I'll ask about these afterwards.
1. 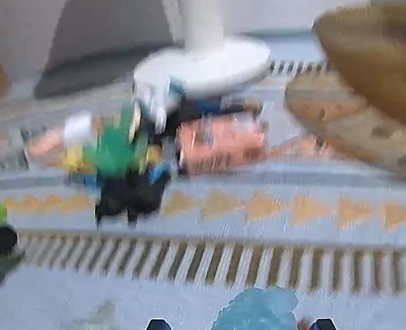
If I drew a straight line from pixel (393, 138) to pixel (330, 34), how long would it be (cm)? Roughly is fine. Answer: ~12 centimeters
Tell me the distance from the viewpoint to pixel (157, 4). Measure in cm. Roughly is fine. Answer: Maybe 48 centimeters.
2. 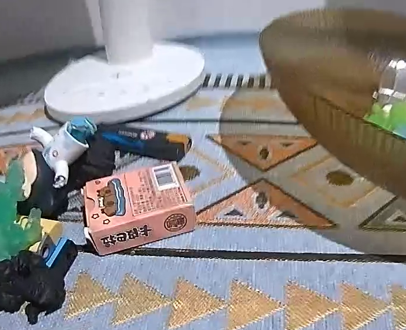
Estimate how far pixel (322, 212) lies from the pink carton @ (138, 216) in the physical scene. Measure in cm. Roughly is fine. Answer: That's roughly 10 centimeters.
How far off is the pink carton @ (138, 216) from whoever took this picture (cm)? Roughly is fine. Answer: It's about 18 centimeters away.
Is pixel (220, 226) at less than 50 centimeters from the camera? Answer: yes
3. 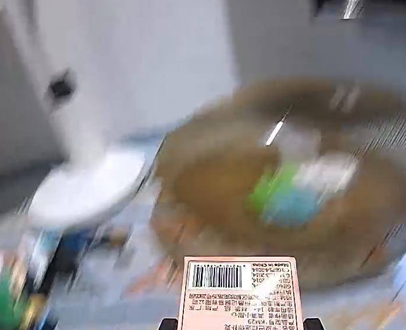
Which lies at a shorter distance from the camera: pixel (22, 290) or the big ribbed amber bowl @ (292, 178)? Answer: The nearer one is pixel (22, 290).
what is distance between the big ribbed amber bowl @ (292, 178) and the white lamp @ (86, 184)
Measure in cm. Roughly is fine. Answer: Estimated: 25 centimeters.
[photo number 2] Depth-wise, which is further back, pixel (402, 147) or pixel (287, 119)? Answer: It would be pixel (287, 119).
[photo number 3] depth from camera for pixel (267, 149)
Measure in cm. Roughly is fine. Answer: That's 41 centimeters.
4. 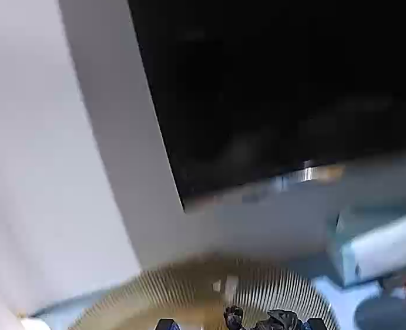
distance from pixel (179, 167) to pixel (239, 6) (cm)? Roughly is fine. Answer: Estimated: 14 centimeters.
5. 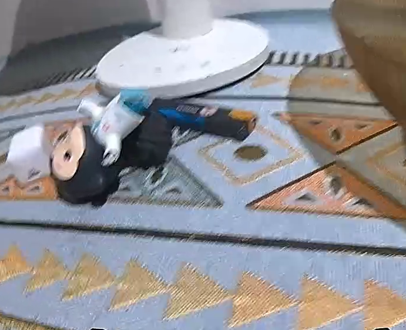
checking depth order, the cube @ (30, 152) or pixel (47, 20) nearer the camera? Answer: The closer one is the cube @ (30, 152).
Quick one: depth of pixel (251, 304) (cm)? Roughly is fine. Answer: About 14 centimeters from the camera.
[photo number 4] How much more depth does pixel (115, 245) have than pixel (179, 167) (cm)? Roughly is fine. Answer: Roughly 14 centimeters farther from the camera.
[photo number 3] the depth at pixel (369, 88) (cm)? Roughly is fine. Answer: The camera is 36 centimeters from pixel (369, 88).
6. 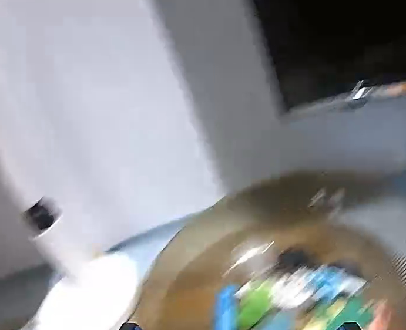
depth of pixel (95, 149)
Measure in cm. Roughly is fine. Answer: That's 44 centimeters.
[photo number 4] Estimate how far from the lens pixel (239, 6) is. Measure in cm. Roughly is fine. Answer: 25 centimeters or so.
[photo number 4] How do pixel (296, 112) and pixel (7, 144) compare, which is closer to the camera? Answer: Pixel (296, 112), it seems.
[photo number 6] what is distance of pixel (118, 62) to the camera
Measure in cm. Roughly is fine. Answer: About 38 centimeters.
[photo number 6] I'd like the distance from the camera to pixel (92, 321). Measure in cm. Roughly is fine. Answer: Roughly 38 centimeters.
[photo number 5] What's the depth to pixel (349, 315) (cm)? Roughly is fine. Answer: Depth: 12 centimeters.
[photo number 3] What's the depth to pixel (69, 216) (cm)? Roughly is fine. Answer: It's roughly 38 centimeters from the lens.
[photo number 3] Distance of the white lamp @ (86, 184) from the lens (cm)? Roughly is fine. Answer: Estimated at 43 centimeters.
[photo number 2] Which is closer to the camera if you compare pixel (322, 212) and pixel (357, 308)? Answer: Pixel (357, 308) is closest.
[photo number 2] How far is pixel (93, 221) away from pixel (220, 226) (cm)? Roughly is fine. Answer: About 7 centimeters.
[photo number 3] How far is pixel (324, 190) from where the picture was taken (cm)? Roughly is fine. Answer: 33 centimeters.
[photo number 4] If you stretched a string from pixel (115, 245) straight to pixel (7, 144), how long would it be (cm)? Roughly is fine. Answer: Roughly 19 centimeters.
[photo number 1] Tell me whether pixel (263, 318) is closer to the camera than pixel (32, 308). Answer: yes
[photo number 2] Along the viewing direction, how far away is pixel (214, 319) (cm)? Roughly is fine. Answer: About 15 centimeters.
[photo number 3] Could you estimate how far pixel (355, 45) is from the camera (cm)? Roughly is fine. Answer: Pixel (355, 45) sits about 43 centimeters away.
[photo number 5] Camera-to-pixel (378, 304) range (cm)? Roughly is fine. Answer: Roughly 12 centimeters from the viewpoint.
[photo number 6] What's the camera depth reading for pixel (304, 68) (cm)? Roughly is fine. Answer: Somewhere near 28 centimeters.
